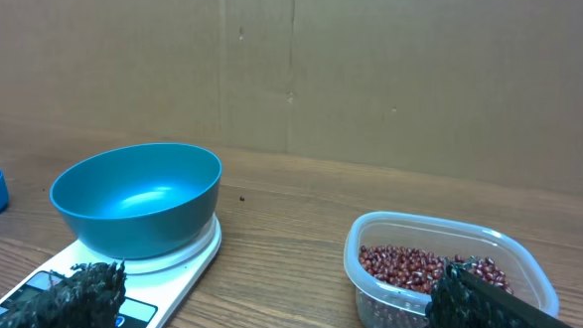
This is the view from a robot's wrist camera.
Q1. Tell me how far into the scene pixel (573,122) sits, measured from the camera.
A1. 50.8 centimetres

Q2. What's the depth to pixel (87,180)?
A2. 35.2 centimetres

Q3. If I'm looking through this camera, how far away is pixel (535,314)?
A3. 6.6 centimetres

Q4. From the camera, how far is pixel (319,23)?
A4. 54.8 centimetres

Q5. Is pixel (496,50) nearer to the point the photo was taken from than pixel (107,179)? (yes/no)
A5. no

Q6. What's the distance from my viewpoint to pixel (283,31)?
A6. 56.8 centimetres

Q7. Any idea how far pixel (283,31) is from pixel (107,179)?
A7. 37.8 centimetres

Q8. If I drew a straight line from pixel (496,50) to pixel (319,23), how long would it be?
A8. 27.9 centimetres

